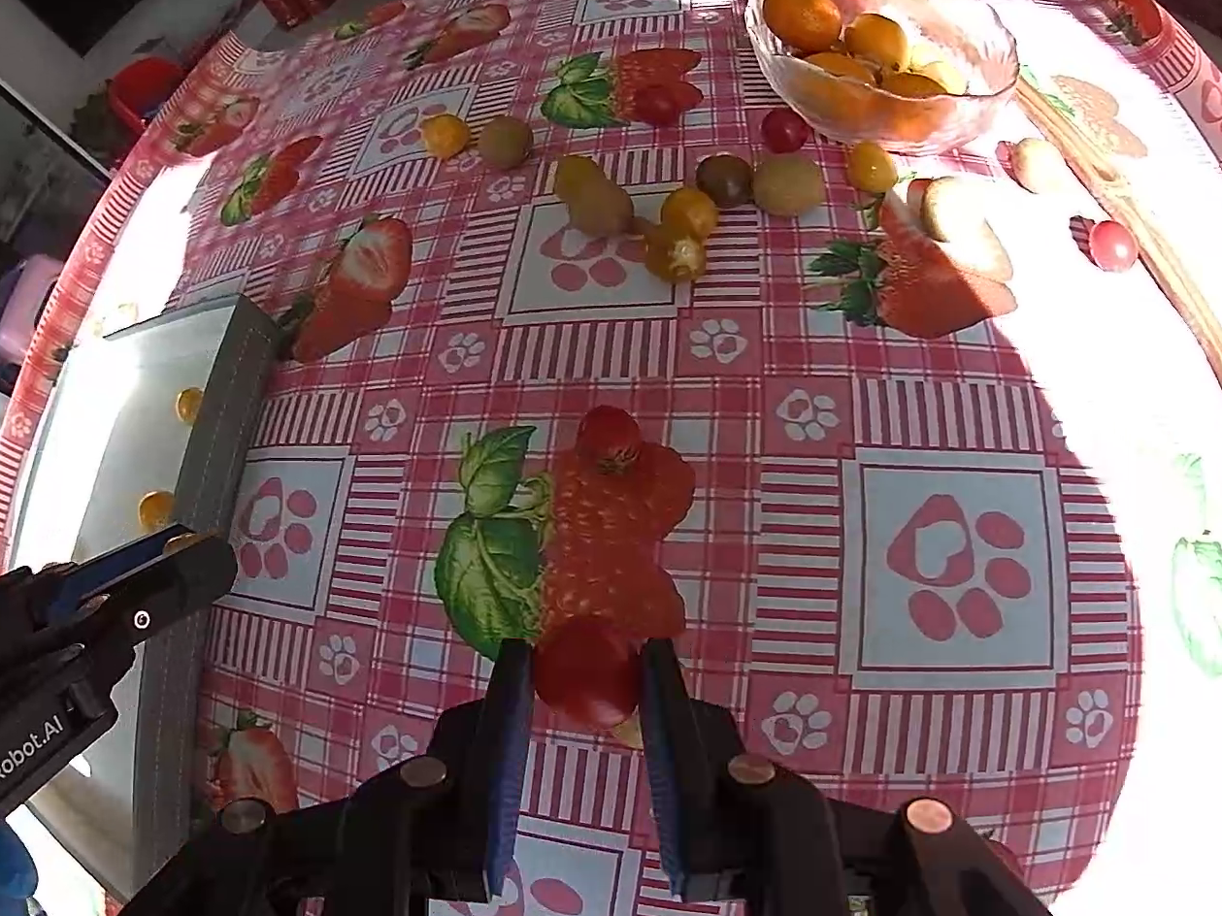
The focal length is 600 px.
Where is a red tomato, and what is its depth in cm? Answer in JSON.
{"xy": [583, 667], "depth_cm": 11.2}
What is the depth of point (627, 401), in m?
0.196
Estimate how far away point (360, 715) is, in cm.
19.0
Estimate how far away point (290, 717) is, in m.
0.199
